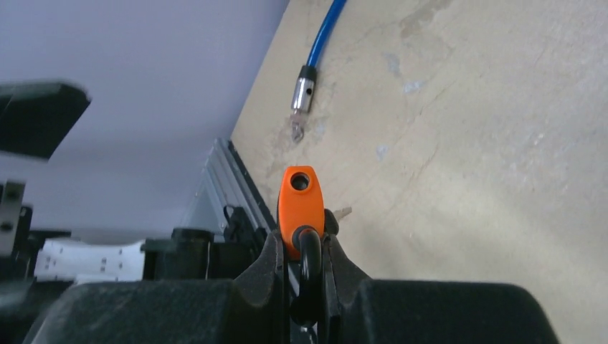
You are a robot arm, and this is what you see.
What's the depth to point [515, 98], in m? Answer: Around 0.232 m
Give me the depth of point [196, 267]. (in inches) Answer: Around 14.8 in
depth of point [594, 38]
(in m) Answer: Around 0.201 m
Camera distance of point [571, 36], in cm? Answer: Around 21.1 cm
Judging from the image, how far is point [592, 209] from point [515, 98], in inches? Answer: Around 3.6 in
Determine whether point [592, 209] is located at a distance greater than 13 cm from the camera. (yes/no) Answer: Yes
